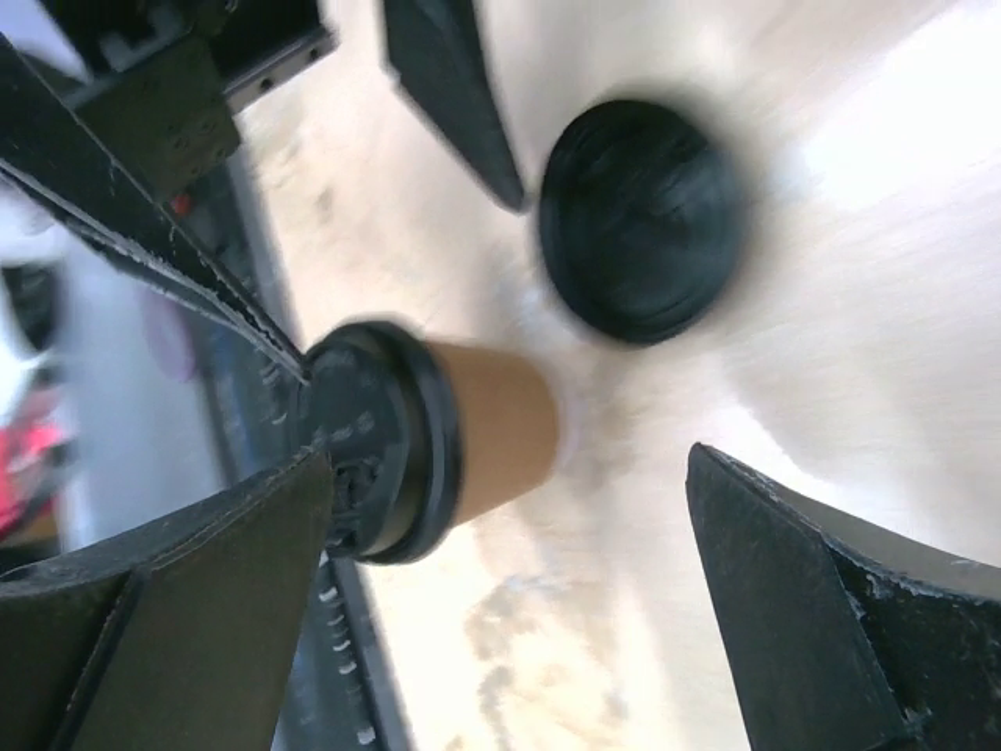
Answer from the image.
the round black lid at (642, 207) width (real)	9 cm.
